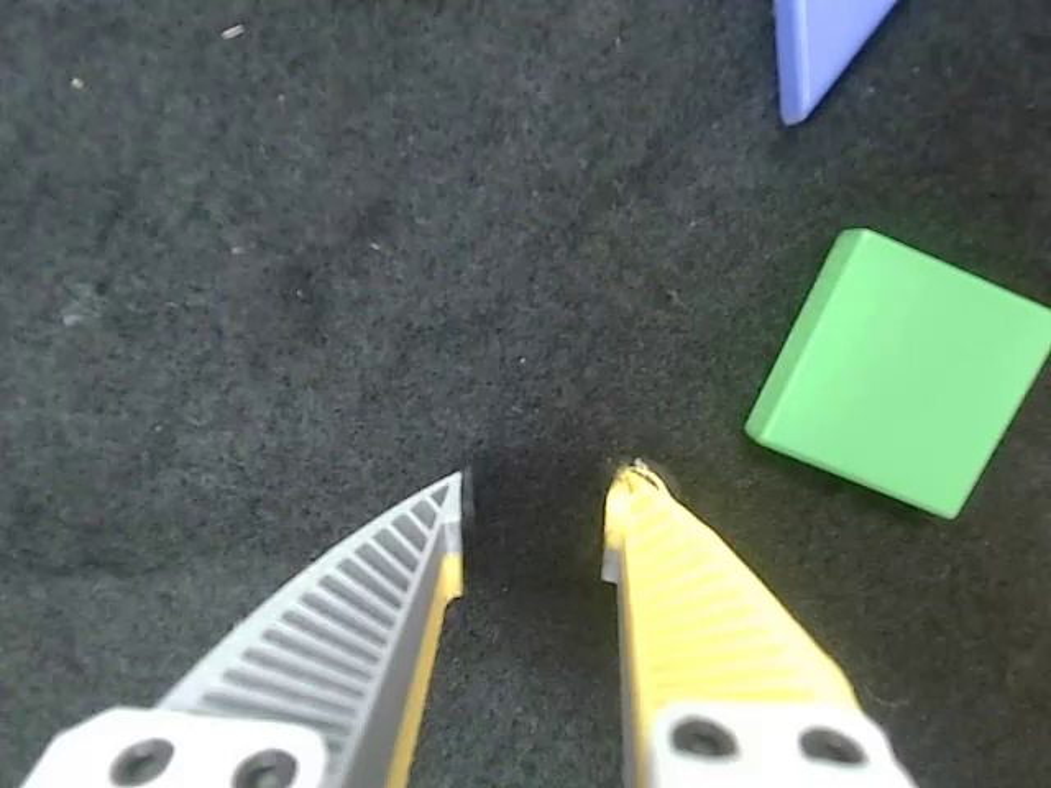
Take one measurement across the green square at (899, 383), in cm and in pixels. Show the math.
Real span ≈ 3.9 cm
Edge pixels: (856, 483), (951, 265)
Span in the image = √((951 − 856)² + (483 − 265)²) = 238 px
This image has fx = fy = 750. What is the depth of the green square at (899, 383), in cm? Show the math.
Distance from the camera = focal length × real span ÷ span in the image = 750 × 3.9 ÷ 238 = 12.3 cm
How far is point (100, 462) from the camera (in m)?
0.15
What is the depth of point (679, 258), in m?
0.13
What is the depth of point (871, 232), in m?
0.12
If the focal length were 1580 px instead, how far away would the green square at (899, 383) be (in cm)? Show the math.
Distance from the camera = focal length × real span ÷ span in the image = 1580 × 3.9 ÷ 238 = 25.9 cm
